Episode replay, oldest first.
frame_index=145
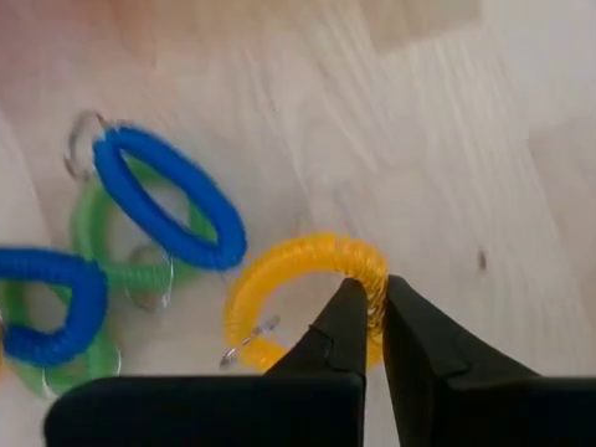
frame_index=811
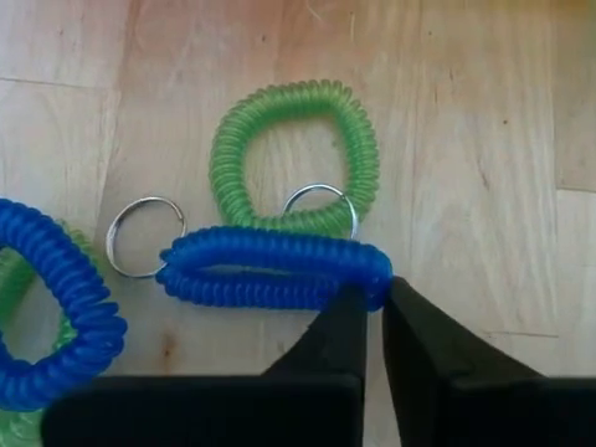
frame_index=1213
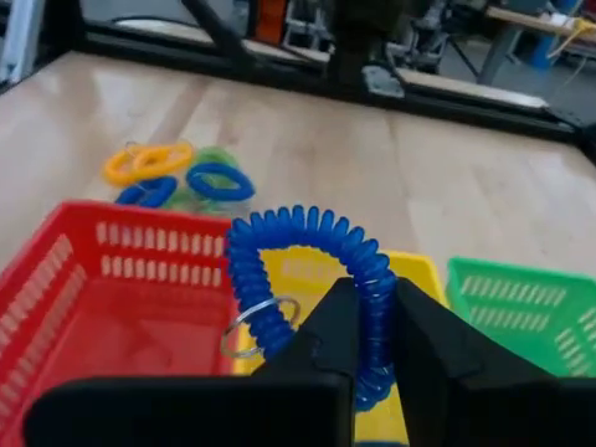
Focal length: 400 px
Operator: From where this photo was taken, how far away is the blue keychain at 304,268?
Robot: Around 24.8 cm
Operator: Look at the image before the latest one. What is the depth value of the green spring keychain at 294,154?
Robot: Around 12.2 cm
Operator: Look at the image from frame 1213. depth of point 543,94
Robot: Around 311.9 cm
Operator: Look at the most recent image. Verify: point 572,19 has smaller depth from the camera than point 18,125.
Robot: No
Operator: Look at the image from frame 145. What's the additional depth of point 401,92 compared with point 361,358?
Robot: Around 9.2 cm
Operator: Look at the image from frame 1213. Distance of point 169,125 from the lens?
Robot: Around 42.7 cm
